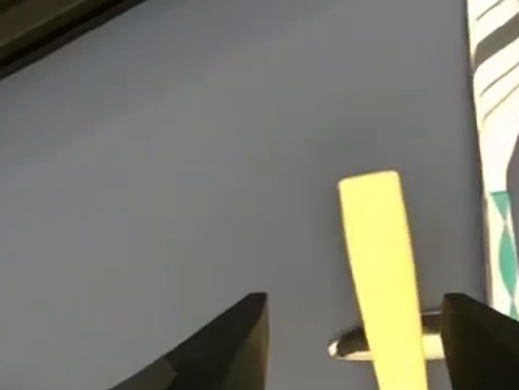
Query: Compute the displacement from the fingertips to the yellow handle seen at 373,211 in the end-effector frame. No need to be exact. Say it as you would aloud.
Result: Right: zero inches, then up: zero inches, then forward: two inches.
